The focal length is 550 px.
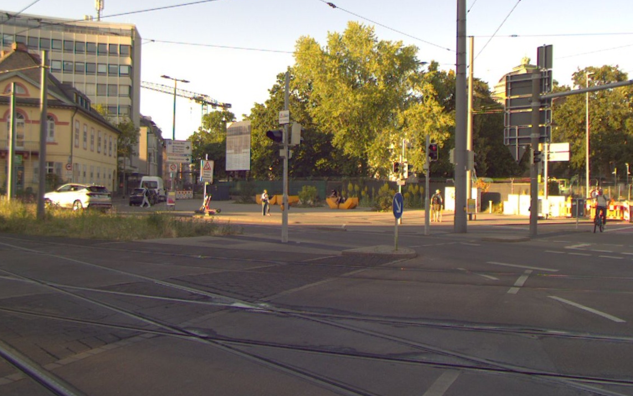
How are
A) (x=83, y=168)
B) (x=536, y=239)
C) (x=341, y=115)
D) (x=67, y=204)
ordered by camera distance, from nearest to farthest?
(x=536, y=239) → (x=67, y=204) → (x=83, y=168) → (x=341, y=115)

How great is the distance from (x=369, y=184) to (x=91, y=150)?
32.8m

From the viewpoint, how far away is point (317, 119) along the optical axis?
2940 inches

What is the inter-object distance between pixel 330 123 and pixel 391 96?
9.04m

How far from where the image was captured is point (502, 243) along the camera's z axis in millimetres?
15253

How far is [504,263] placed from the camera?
1114 cm

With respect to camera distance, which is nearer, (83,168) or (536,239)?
(536,239)

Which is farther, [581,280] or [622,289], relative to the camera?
[581,280]

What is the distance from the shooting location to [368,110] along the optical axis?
66.5 meters

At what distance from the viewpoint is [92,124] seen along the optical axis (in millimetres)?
61895

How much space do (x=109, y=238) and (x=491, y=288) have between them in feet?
34.6

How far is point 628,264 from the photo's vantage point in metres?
11.6

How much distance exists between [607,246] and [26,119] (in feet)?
163

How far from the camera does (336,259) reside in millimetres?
11410

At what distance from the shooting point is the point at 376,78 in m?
64.4

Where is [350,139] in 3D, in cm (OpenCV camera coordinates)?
(406, -686, 6663)

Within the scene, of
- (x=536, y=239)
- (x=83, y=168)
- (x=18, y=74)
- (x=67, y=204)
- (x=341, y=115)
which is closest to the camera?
(x=536, y=239)

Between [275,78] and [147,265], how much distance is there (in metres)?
66.7

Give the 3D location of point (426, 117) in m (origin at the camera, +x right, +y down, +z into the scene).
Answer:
(11.96, -8.41, 59.99)

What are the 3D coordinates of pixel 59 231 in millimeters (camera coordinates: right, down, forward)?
(-7957, 1006, 16555)

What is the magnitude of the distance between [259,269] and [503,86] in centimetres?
1650

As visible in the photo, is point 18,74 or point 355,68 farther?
point 355,68

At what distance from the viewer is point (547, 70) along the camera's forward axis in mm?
21679
